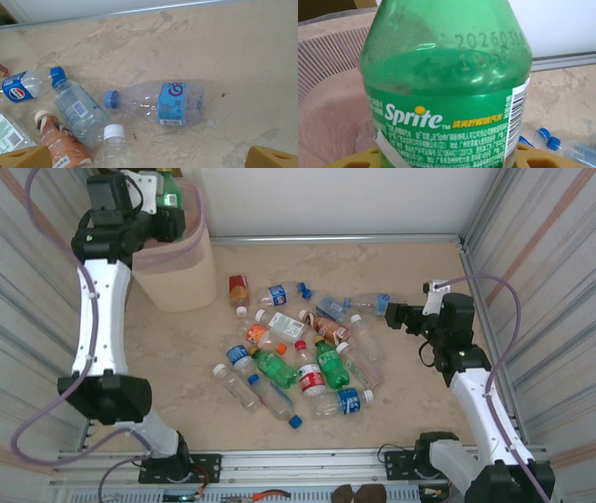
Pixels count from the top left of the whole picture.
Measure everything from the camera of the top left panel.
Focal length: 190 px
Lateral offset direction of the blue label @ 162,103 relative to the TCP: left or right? Easy: right.
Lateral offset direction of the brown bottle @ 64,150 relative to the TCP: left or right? Easy: left.
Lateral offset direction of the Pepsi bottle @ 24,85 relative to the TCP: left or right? Easy: left.
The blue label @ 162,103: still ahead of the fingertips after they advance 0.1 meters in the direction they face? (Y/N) Y
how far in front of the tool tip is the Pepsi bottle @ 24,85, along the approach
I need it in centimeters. Approx. 27.0 centimeters.
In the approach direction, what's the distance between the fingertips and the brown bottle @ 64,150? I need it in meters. About 0.131 meters along the axis.
